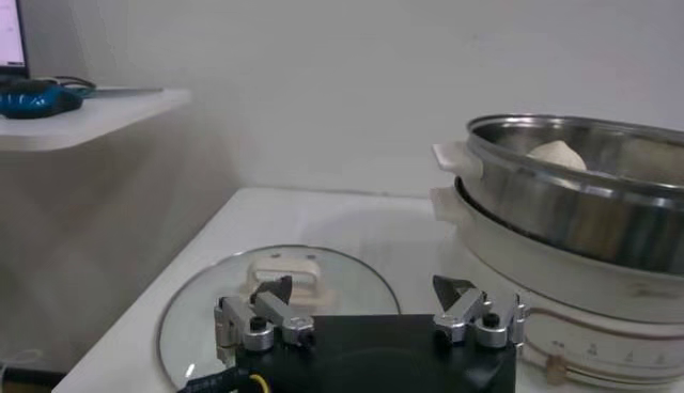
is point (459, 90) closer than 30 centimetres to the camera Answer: no
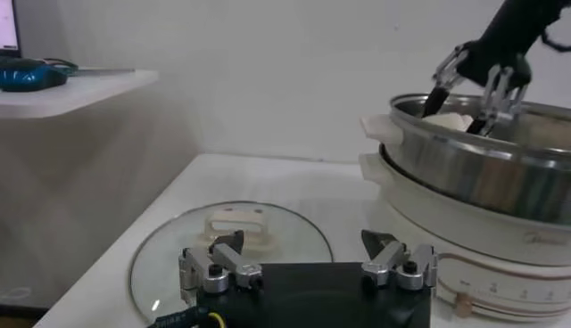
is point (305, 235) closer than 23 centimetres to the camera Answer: no
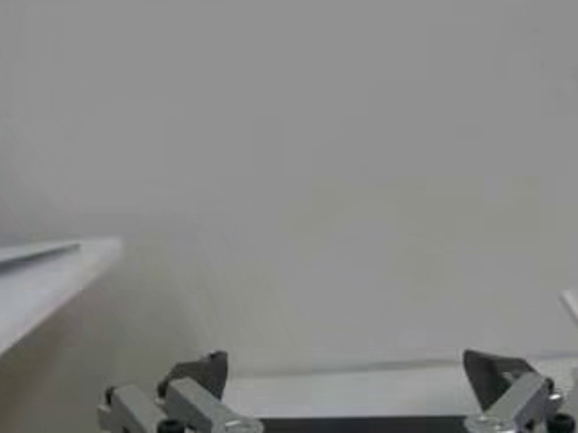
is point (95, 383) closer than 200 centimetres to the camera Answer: yes
